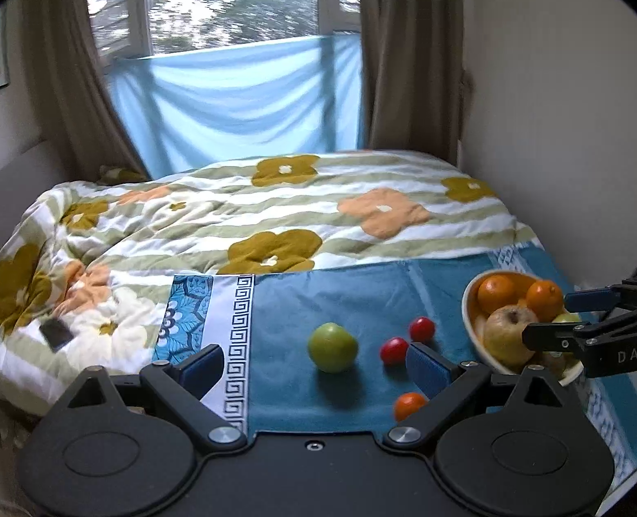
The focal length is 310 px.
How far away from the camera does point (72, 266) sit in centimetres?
74.3

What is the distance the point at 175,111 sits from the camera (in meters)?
1.342

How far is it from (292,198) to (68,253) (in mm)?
810

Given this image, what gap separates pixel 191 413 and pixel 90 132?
1804 millimetres

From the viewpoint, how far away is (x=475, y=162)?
52.05 inches

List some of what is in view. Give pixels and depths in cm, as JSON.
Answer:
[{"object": "green apple", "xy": [333, 347], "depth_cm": 30.1}, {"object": "bowl", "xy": [469, 318], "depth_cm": 34.9}, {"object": "small orange", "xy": [409, 404], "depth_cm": 25.6}]

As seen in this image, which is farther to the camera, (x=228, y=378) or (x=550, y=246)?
(x=550, y=246)

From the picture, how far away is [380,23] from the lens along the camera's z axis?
1083 mm

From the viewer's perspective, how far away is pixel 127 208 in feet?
3.251

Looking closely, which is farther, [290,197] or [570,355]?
[290,197]

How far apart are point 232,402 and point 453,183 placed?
44.17 inches

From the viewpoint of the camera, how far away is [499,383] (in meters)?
0.083

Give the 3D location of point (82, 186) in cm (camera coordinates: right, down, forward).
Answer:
(-113.1, -37.1, 111.4)

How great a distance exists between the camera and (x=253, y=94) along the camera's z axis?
4.521 ft

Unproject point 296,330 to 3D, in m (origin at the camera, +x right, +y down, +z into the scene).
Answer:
(-0.028, 0.089, 0.371)

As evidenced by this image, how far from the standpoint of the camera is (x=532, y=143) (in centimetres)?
91.1

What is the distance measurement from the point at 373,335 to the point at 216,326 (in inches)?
8.01

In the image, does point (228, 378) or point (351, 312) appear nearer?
point (228, 378)
